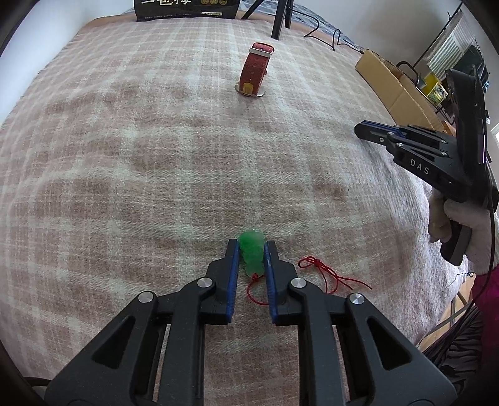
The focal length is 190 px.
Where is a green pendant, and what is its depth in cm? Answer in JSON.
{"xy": [252, 250], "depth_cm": 11.8}
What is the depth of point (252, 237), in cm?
12.3
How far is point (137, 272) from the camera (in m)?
0.098
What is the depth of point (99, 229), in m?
0.099
